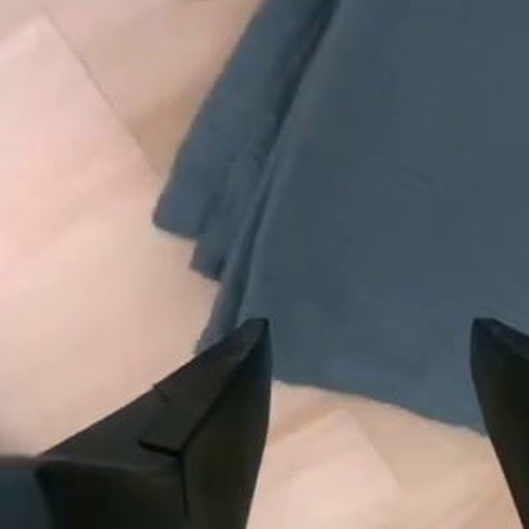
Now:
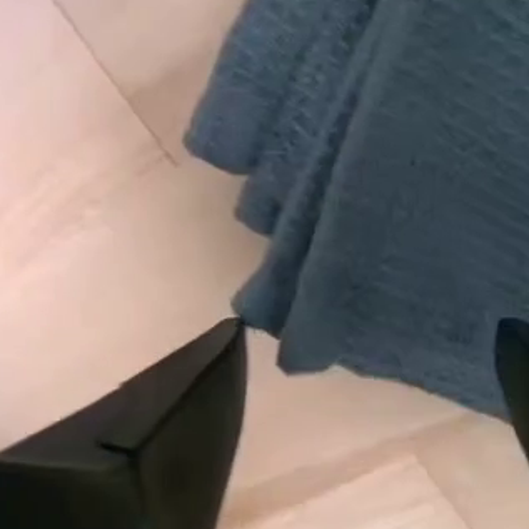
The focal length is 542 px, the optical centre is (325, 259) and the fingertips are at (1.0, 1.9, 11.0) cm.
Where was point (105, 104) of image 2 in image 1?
[107, 130]
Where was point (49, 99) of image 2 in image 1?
[63, 125]
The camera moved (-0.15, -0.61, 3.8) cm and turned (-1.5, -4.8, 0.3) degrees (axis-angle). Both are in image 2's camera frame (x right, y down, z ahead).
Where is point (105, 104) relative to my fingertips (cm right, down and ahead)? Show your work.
Match in image 1: (107, 130)
Lens distortion: small
Corrected for the turn = (107, 130) rotated by (1.5, 4.8, -0.3) degrees = (156, 120)
Parallax in x = 156 - 105 = 51 px
Pixels from centre = 156 - 325 = -169 px
Depth = (focal length · move right - pixels from centre · move ahead) / parallax = (542 · (-0.15) - (-169) · 3.8) / 51 = (-81.3 - (-642.2)) / 51 = 560.9 / 51 = 11.0 cm
Right of the camera = (x - centre x) · depth / focal length = (105 - 325) · 11.0 / 542 = -4.5 cm
Down from the camera = (y - centre y) · depth / focal length = (104 - 259) · 11.0 / 542 = -3.1 cm
Offset = (right, down, depth) - fingertips = (-4.5, -3.1, 11.0) - (1.0, 1.9, 11.0) = (-5.5, -5.0, 0.0) cm
If I closed now, would that point be between the fingertips? no
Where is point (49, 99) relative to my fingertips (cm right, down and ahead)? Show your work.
Match in image 1: (63, 125)
Lens distortion: small
Corrected for the turn = (63, 125) rotated by (1.5, 4.8, -0.3) degrees = (115, 116)
Parallax in x = 115 - 49 = 66 px
Pixels from centre = 115 - 325 = -210 px
Depth = (focal length · move right - pixels from centre · move ahead) / parallax = (542 · (-0.15) - (-210) · 3.8) / 66 = (-81.3 - (-798)) / 66 = 716.7 / 66 = 10.9 cm
Right of the camera = (x - centre x) · depth / focal length = (49 - 325) · 10.9 / 542 = -5.6 cm
Down from the camera = (y - centre y) · depth / focal length = (99 - 259) · 10.9 / 542 = -3.2 cm
Offset = (right, down, depth) - fingertips = (-5.6, -3.2, 10.9) - (1.0, 1.9, 11.0) = (-6.6, -5.1, -0.1) cm
If I closed now, would that point be between the fingertips? no
